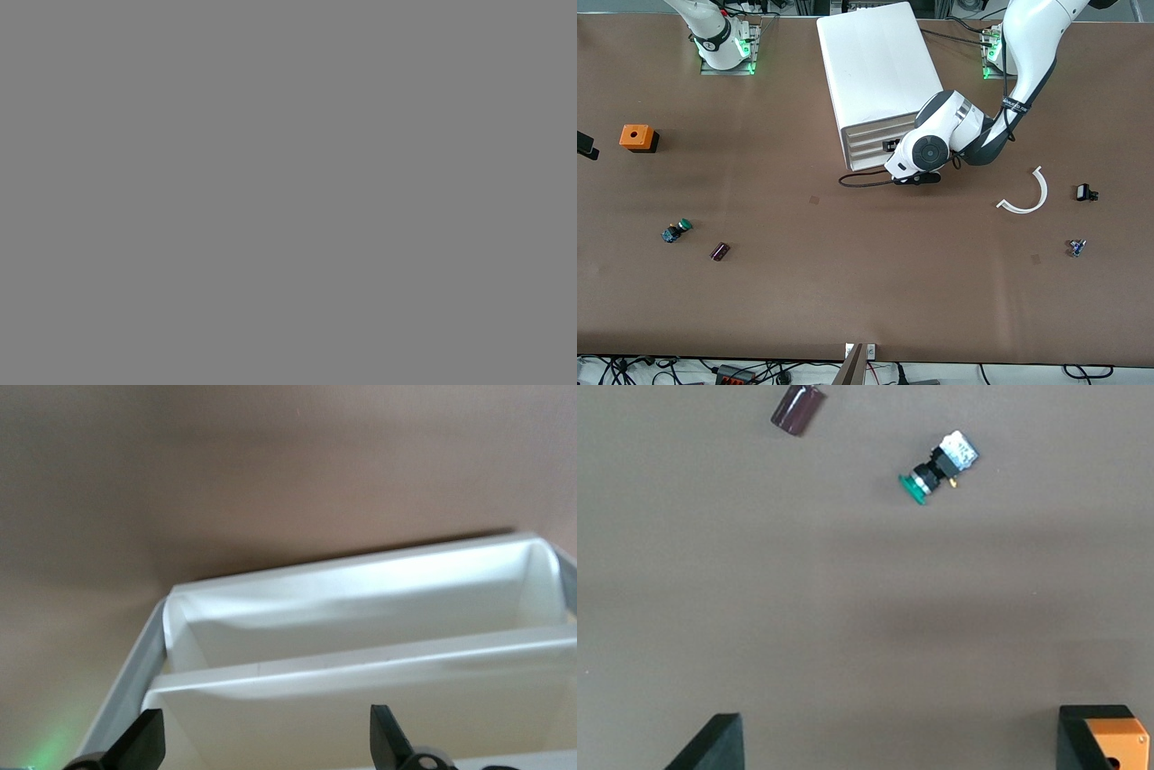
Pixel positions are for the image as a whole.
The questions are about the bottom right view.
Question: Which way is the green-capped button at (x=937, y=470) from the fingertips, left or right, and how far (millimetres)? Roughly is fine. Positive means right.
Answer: 12

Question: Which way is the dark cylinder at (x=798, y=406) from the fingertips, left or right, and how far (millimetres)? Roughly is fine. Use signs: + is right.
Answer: -125

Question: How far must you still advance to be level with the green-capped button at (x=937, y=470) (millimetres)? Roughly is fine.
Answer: 379

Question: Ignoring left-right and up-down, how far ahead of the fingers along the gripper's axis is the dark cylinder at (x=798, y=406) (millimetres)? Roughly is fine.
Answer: 380

